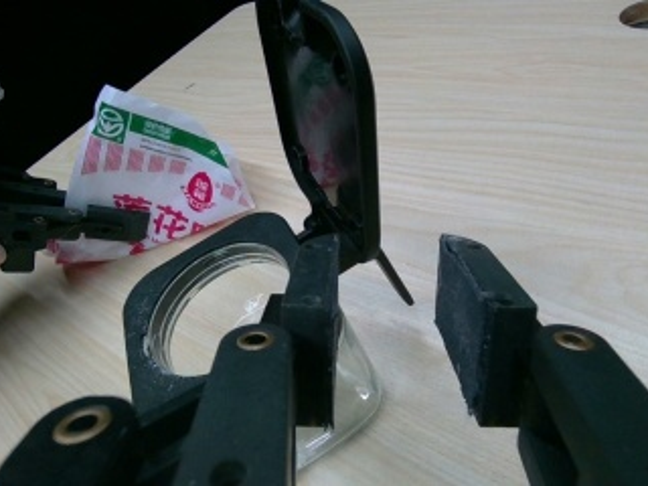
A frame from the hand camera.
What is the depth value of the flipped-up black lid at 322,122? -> 0.125 m or so.
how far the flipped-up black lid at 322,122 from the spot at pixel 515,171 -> It comes to 0.185 m.
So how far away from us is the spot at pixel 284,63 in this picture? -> The camera is 0.135 m from the spot at pixel 284,63.
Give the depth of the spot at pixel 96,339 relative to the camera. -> About 0.291 m from the camera.
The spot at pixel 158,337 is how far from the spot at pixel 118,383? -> It's about 0.116 m.
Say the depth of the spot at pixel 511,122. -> 0.297 m from the camera.
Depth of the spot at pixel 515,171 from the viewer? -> The camera is 0.266 m from the spot at pixel 515,171.
